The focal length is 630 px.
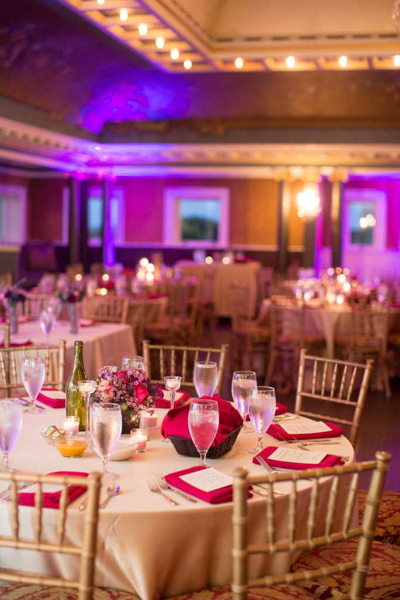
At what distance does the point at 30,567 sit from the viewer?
161 centimetres

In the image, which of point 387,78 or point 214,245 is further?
point 214,245

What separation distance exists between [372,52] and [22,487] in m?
7.35

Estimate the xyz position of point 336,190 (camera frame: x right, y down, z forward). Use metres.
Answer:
(2.78, -2.24, 12.86)

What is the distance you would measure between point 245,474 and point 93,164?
42.3 feet

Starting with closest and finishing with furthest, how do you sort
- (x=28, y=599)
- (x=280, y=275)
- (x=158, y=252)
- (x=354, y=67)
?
(x=28, y=599) < (x=354, y=67) < (x=280, y=275) < (x=158, y=252)

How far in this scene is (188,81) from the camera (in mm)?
10281

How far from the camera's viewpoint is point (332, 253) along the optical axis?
1320cm

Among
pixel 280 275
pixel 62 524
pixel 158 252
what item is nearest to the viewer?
pixel 62 524

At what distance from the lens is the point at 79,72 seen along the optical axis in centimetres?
973

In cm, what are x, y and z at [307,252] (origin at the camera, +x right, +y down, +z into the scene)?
(223, -97, 1302)

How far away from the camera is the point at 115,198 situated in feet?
50.9

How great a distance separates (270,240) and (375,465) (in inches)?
536

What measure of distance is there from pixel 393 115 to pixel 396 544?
33.6 feet

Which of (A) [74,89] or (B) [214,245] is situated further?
(B) [214,245]

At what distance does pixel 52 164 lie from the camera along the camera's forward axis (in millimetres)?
12891

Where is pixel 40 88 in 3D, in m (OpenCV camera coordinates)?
(-2.44, -3.24, 9.63)

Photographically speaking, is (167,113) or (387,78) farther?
(167,113)

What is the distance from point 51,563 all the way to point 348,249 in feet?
45.9

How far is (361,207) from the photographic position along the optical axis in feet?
49.3

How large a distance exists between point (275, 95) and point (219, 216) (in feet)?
15.3

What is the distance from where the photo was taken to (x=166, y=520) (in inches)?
60.7

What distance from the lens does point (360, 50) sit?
7.66 m
